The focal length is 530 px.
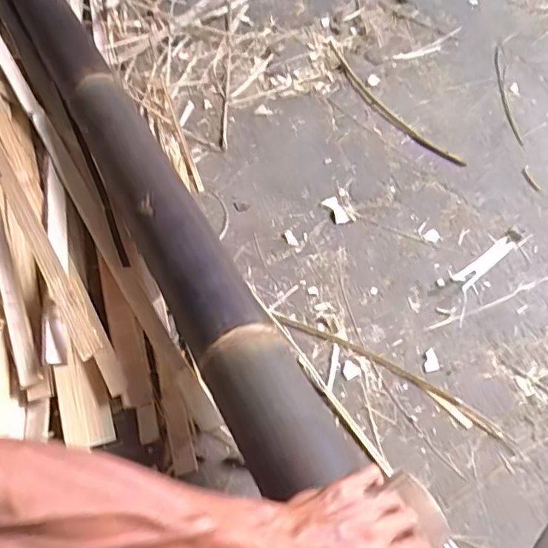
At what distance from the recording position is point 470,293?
28.05 inches

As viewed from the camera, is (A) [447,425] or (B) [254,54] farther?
(B) [254,54]

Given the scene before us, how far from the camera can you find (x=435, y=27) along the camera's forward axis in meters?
1.11

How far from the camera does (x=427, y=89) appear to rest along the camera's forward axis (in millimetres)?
979

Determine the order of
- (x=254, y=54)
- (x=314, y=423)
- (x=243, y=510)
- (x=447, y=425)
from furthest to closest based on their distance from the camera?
(x=254, y=54) > (x=447, y=425) > (x=314, y=423) > (x=243, y=510)

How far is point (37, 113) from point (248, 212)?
14.50 inches

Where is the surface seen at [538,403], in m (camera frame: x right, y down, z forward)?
(0.319, 0.156, 0.639)

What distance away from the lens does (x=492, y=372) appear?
2.172ft

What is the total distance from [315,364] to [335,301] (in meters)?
0.10

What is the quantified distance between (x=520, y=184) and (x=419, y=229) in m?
0.20

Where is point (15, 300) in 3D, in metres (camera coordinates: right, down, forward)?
(-0.322, 0.033, 0.662)

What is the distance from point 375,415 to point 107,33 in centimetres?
89.1

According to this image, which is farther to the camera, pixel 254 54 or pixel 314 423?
pixel 254 54

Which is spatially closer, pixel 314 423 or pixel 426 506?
pixel 314 423

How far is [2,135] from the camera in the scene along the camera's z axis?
82.7 cm

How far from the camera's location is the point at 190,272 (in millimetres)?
556

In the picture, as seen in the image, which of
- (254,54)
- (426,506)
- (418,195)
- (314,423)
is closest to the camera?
(314,423)

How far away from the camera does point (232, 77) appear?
39.91 inches

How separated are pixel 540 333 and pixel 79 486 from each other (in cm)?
60.4

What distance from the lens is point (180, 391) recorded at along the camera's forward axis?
2.016 feet

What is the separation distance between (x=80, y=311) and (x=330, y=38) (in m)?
0.80

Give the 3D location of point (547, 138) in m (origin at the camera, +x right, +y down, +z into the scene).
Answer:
(0.463, -0.230, 0.899)

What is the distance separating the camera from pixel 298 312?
0.70 metres
